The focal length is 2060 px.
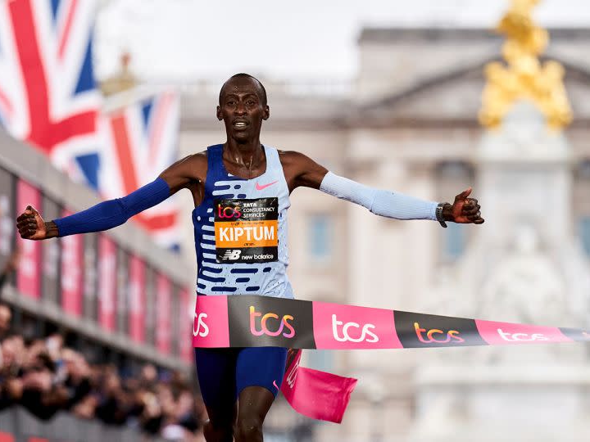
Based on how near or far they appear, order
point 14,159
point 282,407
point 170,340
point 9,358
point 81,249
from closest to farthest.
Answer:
point 9,358 → point 14,159 → point 81,249 → point 170,340 → point 282,407

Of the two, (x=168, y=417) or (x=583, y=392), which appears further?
(x=583, y=392)

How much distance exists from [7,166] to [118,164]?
1183 cm

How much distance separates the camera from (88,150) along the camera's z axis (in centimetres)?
3596

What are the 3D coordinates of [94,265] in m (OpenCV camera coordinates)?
(-3.93, 0.88, 40.34)

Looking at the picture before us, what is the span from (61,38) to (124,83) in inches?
1487

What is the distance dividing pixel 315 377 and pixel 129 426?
60.8 feet

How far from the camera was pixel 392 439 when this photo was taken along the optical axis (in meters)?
62.2

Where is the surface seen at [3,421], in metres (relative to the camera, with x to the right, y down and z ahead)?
(-2.86, 1.96, 20.20)

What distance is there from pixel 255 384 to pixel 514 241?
36717mm

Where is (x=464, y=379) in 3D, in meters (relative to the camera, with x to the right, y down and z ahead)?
(3.67, 3.44, 44.48)

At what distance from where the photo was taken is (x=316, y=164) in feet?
36.1

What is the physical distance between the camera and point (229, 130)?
10639 millimetres

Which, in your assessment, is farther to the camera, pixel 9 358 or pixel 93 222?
pixel 9 358

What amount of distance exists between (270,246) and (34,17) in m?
21.3

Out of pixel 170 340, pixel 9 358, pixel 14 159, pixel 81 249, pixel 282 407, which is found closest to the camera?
pixel 9 358

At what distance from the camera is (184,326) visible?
187 feet

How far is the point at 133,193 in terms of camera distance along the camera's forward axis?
1076cm

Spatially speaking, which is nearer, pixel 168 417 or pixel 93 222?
pixel 93 222

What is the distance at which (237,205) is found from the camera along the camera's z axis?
424 inches

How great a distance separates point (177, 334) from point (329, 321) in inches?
1737

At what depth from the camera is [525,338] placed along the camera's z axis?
11.1 metres

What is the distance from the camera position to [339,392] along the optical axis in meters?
11.4
